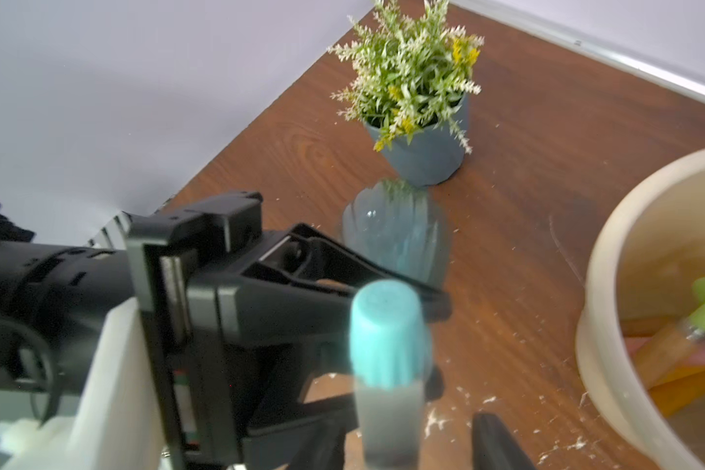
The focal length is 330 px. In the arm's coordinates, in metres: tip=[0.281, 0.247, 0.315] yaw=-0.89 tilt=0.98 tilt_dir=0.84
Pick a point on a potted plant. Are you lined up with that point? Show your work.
Potted plant: at (411, 58)
Going straight down, the gripper lands at: (458, 436)
Gap right in the picture ≈ -0.010 m
Gap up in the picture ≈ 0.307 m
Picture right, in the arm's axes = (cos(yaw), sin(yaw)) = (cos(-0.89), sin(-0.89)) = (0.629, -0.777)
Picture up, in the arm's axes = (-sin(yaw), cos(yaw)) = (0.777, 0.629)
Move = gap right × picture right + gap up × picture up = -0.010 × (0.629, -0.777) + 0.307 × (0.777, 0.629) = (0.232, 0.201) m
Goal = tip + move = (0.281, 0.247) + (0.232, 0.201) = (0.513, 0.448) m
Distance to move = √(0.232² + 0.201²) = 0.307 m
Lined up (within 0.02 m)? 0.307 ≥ 0.02, so no
